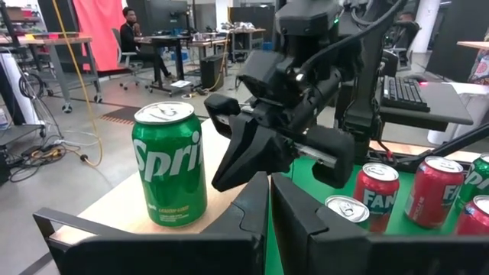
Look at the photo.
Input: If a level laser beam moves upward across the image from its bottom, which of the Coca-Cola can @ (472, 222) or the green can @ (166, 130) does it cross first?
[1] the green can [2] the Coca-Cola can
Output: 2
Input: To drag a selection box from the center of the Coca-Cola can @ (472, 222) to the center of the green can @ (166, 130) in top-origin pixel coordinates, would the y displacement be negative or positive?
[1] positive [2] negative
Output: 2
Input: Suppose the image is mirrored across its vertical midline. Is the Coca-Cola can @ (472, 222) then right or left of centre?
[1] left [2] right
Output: 1
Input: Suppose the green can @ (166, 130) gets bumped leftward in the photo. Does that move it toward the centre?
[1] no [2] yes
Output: 1
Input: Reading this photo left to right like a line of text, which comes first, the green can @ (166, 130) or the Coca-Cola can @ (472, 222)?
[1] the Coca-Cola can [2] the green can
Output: 2
